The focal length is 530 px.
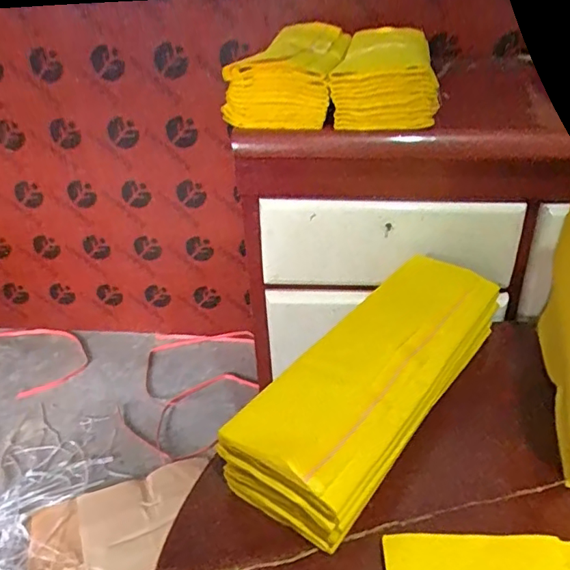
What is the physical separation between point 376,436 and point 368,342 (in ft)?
0.33

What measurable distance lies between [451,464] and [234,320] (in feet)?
3.47

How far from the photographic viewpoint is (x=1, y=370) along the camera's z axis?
1.45m

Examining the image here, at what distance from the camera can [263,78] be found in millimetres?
623

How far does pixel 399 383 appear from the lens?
0.49 metres

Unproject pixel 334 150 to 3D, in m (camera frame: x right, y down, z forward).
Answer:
(0.060, -0.163, 0.648)

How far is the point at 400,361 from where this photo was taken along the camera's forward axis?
503 millimetres

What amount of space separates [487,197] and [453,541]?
41.4cm

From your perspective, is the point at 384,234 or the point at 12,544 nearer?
the point at 384,234

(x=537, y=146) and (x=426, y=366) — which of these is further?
(x=537, y=146)

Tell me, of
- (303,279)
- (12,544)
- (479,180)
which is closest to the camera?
(479,180)

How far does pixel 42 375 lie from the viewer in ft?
4.58

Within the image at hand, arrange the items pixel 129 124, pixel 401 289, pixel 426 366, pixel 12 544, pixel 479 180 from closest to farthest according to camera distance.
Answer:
1. pixel 426 366
2. pixel 401 289
3. pixel 479 180
4. pixel 12 544
5. pixel 129 124

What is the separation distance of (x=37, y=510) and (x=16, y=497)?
70 millimetres

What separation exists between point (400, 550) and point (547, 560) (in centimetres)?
10.7

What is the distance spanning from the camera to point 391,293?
1.891ft

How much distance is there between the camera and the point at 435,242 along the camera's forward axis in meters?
0.70

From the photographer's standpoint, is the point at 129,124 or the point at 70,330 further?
the point at 70,330

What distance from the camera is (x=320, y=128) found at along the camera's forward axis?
64.4cm

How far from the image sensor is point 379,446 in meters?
0.44

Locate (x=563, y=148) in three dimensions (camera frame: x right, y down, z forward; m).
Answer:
(0.322, -0.158, 0.618)

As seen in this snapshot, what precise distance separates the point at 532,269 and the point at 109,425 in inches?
38.42

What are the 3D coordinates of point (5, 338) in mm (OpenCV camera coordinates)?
(-809, 155, 1546)
